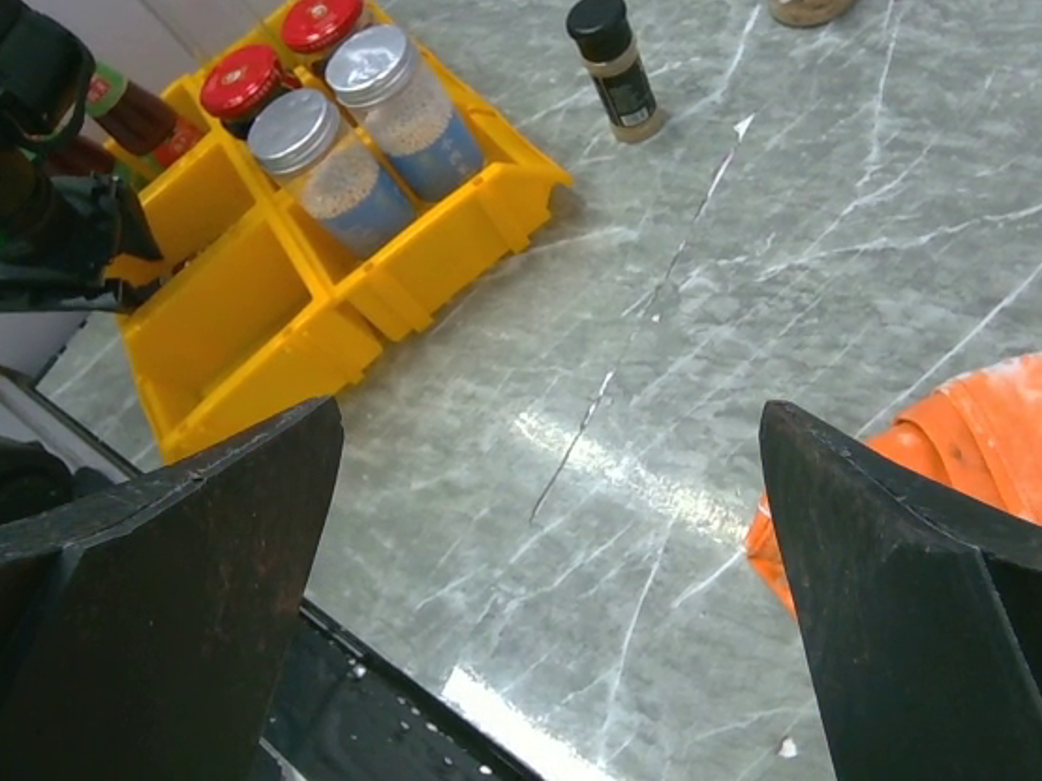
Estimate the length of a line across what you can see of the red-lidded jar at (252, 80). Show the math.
True size ~ 5.9 cm
Opposite edges: (216, 115), (277, 57)
Size in the image = sqrt((277 - 216)**2 + (115 - 57)**2) = 84 px
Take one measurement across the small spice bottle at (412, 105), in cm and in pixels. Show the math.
True size ~ 5.6 cm
Opposite edges: (373, 138), (440, 84)
Size in the image = sqrt((440 - 373)**2 + (138 - 84)**2) = 86 px
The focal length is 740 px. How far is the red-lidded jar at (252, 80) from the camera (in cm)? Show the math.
Depth = focal length * true size / size in the image = 740 * 5.9 / 84 = 52.0 cm
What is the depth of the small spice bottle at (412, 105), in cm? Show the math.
Depth = focal length * true size / size in the image = 740 * 5.6 / 86 = 48.2 cm
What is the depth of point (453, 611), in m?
0.424
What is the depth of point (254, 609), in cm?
11.2
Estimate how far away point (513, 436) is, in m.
0.465
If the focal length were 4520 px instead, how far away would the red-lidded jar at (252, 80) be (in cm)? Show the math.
Depth = focal length * true size / size in the image = 4520 * 5.9 / 84 = 317.5 cm
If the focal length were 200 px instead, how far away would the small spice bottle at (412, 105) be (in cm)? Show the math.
Depth = focal length * true size / size in the image = 200 * 5.6 / 86 = 13.0 cm
